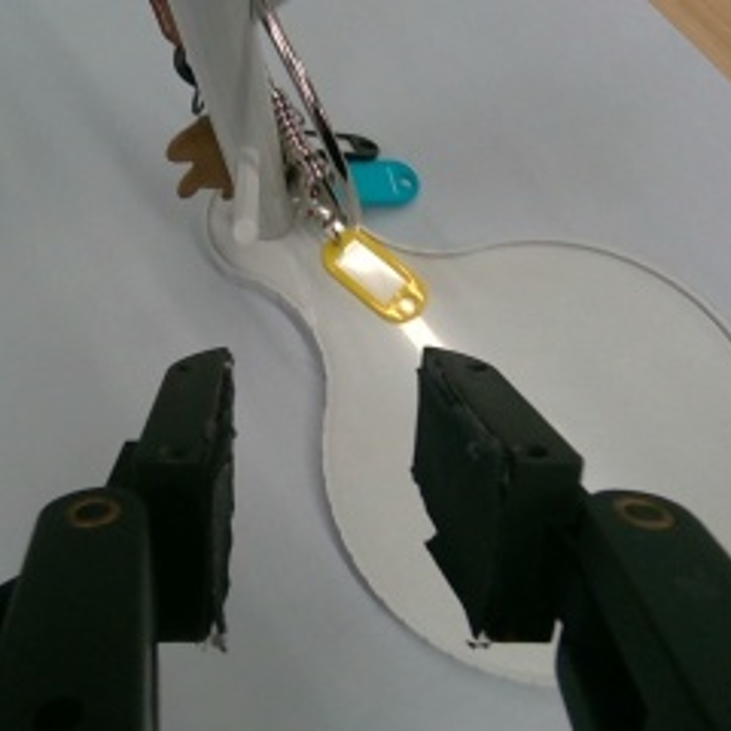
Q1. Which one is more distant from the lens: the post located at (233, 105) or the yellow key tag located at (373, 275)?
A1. That would be the yellow key tag.

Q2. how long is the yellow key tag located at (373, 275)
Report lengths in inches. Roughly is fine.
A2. That's around 2 in.

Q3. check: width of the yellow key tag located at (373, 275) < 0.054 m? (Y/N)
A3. Y

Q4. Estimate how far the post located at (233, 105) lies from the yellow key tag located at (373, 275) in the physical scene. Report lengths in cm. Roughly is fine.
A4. My estimate is 11 cm.

